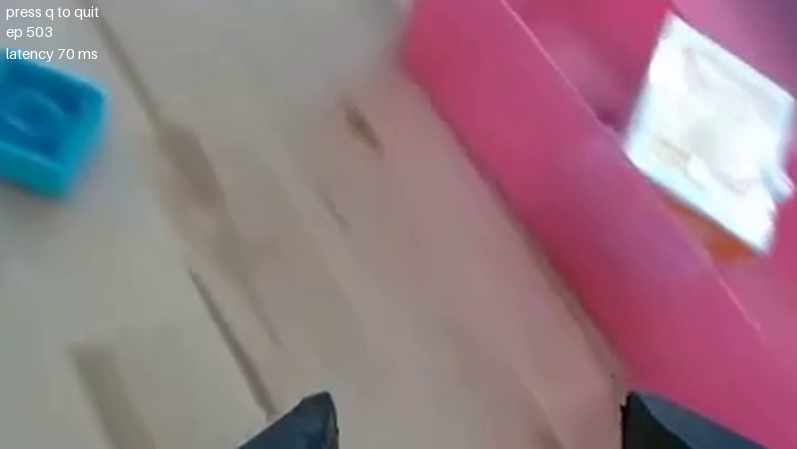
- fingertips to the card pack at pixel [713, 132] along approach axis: 8 inches
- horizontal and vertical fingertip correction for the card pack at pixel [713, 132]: Right by 4 inches / up by 1 inch
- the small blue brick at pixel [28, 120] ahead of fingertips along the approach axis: 5 inches
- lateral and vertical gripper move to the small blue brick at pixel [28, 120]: Left by 5 inches / up by 1 inch
